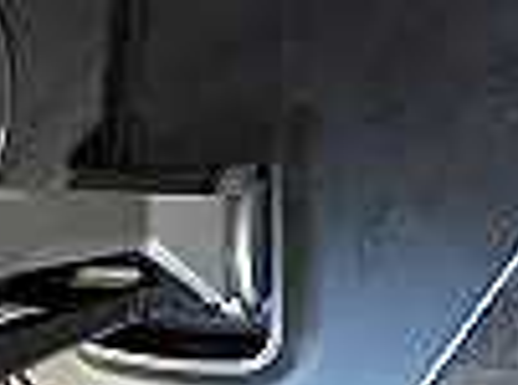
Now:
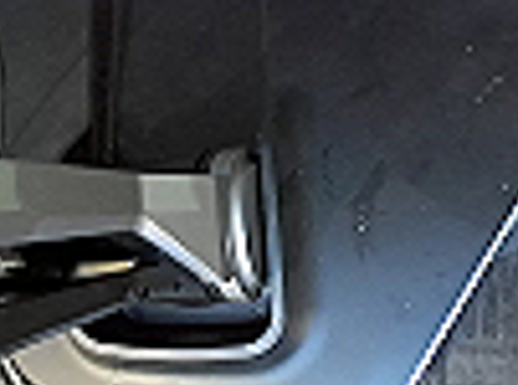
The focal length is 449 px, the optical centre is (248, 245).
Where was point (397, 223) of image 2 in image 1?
[402, 251]
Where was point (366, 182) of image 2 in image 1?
[375, 207]
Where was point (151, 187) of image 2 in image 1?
[159, 207]
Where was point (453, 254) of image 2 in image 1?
[456, 287]
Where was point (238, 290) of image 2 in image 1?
[238, 308]
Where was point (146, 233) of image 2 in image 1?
[151, 254]
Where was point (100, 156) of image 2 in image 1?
[109, 157]
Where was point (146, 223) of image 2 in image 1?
[151, 243]
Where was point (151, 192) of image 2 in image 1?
[158, 212]
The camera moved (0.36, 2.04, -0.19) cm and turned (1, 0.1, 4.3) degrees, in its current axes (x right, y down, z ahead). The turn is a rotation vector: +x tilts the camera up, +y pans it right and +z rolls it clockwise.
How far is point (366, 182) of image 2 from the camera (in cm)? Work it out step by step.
Match in image 1: (375, 207)
Lens distortion: small
Without the rotation = (375, 207) rotated by (-1, -0.1, -4.3) degrees = (371, 206)
Shift in y = 206 - 182 = 24 px
Pixels from centre = 206 - 245 = -39 px
Depth = (focal length * move down - pixels from centre * move ahead) / shift = (449 * 2.04 - (-39) * (-0.19)) / 24 = (915.96 - 7.41) / 24 = 908.55 / 24 = 37.9 cm
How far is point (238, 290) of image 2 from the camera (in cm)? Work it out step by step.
Match in image 1: (238, 308)
Lens distortion: small
Without the rotation = (238, 308) rotated by (-1, -0.1, -4.3) degrees = (242, 317)
Shift in y = 317 - 290 = 27 px
Pixels from centre = 317 - 245 = 72 px
Depth = (focal length * move down - pixels from centre * move ahead) / shift = (449 * 2.04 - 72 * (-0.19)) / 27 = (915.96 - (-13.68)) / 27 = 929.64 / 27 = 34.4 cm
